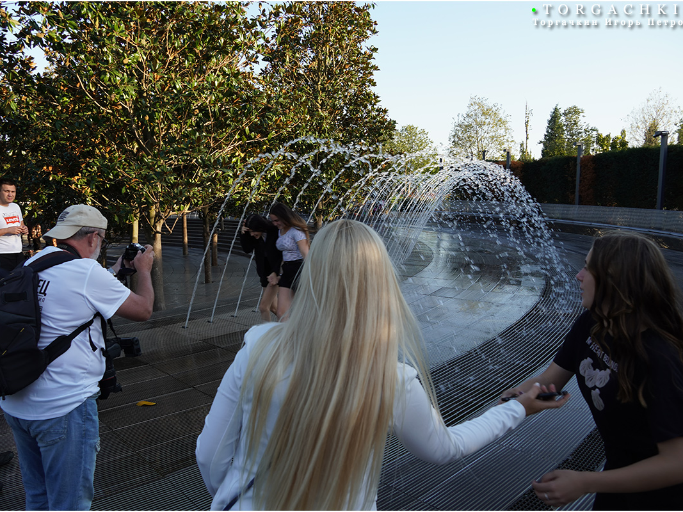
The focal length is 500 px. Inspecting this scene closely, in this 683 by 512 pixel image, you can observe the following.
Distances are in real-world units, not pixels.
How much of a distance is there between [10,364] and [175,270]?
13.1 meters

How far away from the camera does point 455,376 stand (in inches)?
191

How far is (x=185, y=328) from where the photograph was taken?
6.78 m

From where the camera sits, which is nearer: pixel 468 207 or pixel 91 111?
pixel 91 111

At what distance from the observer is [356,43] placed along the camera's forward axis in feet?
45.7

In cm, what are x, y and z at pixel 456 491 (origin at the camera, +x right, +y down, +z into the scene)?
(69, 142, 305)

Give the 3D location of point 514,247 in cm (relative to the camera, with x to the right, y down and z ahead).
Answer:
(517, -26, 1516)

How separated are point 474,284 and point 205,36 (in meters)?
6.24

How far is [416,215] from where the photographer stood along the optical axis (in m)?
17.0

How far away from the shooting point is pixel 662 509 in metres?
1.71

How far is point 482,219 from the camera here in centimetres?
2788

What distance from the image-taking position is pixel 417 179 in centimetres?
1485

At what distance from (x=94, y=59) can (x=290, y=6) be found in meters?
5.95

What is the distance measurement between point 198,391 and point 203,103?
204 inches

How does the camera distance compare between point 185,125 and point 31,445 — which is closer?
point 31,445

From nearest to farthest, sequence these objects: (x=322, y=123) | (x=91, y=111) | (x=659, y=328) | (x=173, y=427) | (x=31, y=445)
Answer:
(x=659, y=328) → (x=31, y=445) → (x=173, y=427) → (x=91, y=111) → (x=322, y=123)

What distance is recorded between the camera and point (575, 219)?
2623 cm

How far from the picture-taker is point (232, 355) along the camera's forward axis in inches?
221

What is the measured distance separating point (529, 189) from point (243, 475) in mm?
34857

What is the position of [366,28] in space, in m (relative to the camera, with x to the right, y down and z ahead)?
(0.69, -6.30, 13.97)

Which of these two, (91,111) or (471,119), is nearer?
(91,111)

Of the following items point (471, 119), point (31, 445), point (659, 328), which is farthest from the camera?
point (471, 119)

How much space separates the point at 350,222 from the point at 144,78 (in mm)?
7695
